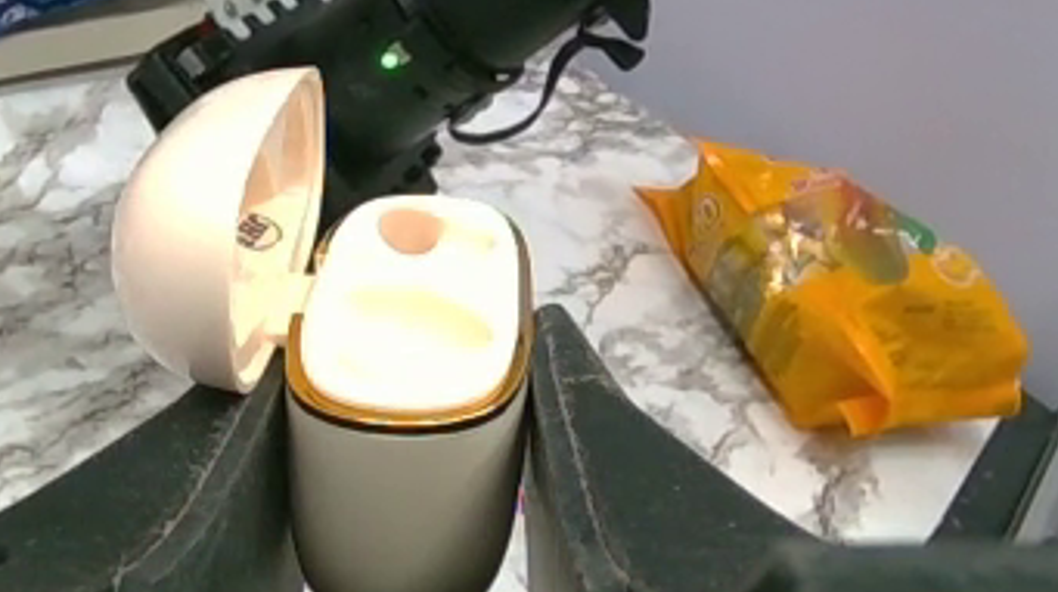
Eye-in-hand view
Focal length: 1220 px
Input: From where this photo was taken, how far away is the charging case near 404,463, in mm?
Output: I'd say 96 mm.
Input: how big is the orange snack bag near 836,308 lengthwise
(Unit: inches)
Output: Approximately 6.7 in.
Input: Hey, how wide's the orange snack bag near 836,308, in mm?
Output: The orange snack bag near 836,308: about 113 mm.
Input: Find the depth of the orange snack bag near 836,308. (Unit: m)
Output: Somewhere near 0.589 m.
